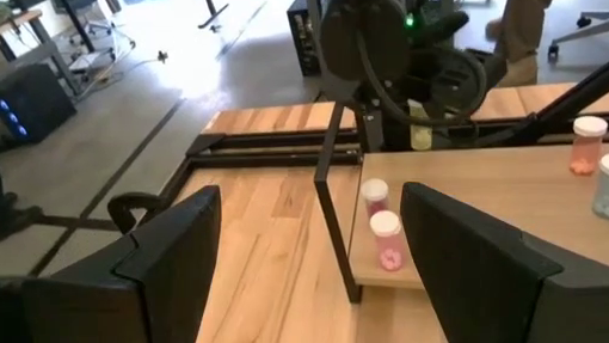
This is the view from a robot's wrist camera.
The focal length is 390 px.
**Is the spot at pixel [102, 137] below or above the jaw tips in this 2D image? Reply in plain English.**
The spot at pixel [102, 137] appears above the jaw tips in the 2D image.

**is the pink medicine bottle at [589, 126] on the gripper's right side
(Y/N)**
Y

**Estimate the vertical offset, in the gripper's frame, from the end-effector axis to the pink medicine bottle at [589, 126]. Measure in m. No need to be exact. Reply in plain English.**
The up/down offset of the pink medicine bottle at [589, 126] from the tool axis, in the gripper's own frame, is 0.07 meters down.

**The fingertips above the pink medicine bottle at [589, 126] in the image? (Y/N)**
N.

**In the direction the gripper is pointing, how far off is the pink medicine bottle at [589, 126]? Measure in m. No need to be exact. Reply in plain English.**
Moving straight along its axis, the tool tip reaches the level of the pink medicine bottle at [589, 126] after 0.27 meters.

